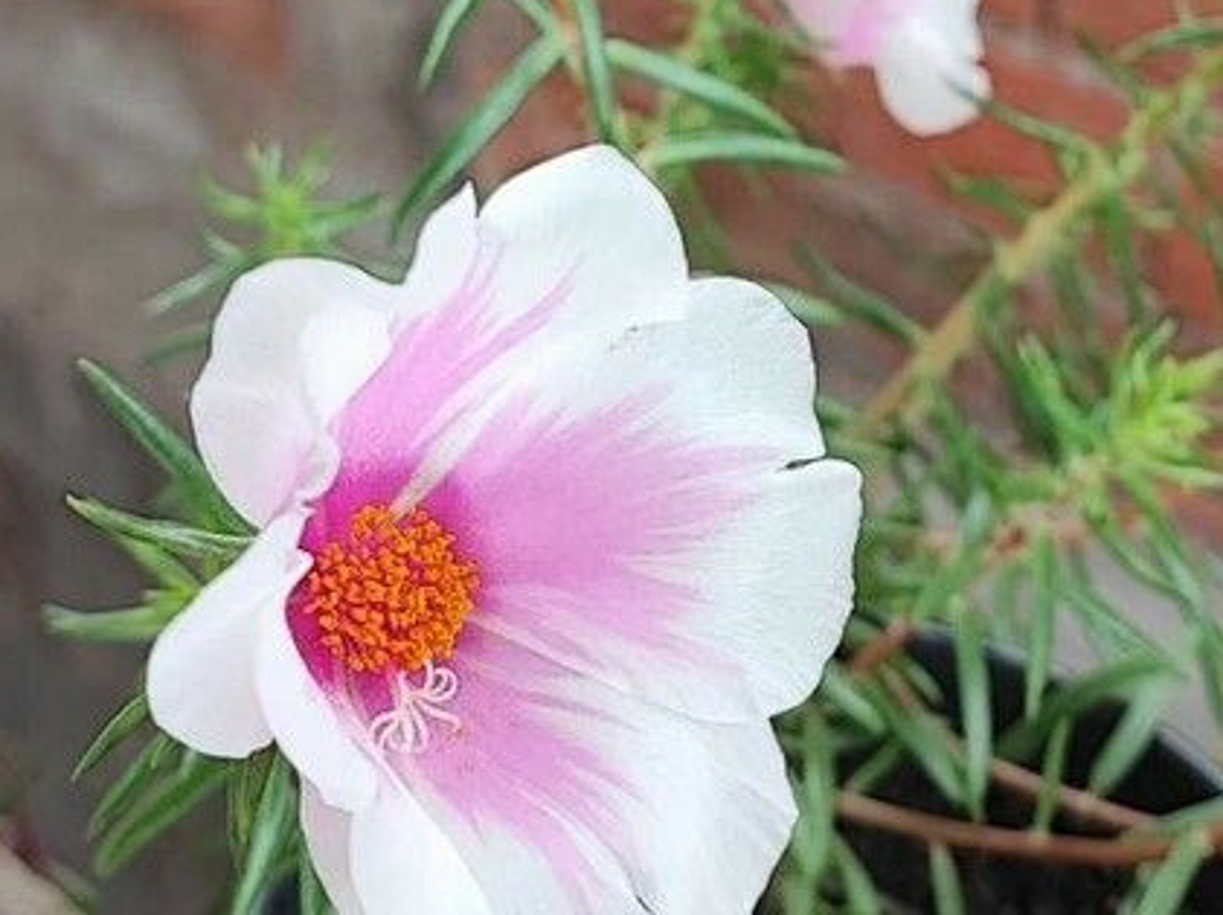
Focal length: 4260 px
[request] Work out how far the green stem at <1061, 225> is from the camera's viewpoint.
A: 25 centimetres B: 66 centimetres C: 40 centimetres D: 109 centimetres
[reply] C
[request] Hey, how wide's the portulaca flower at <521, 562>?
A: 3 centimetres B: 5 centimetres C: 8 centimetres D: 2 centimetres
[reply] B
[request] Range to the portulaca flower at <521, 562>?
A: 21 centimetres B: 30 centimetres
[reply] B
